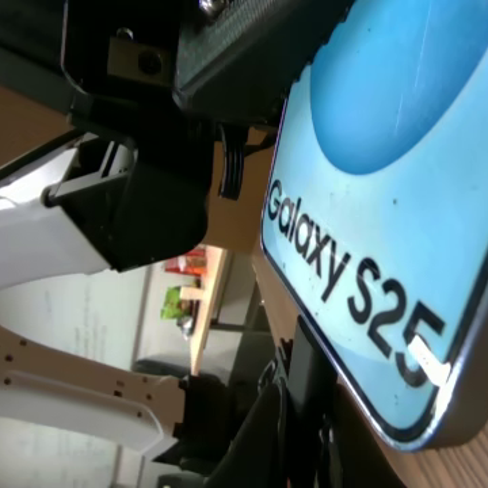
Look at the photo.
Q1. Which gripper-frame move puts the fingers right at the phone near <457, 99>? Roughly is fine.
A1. To get to the phone near <457, 99>: 2 centimeters right, 7 centimeters up and 3 centimeters back.

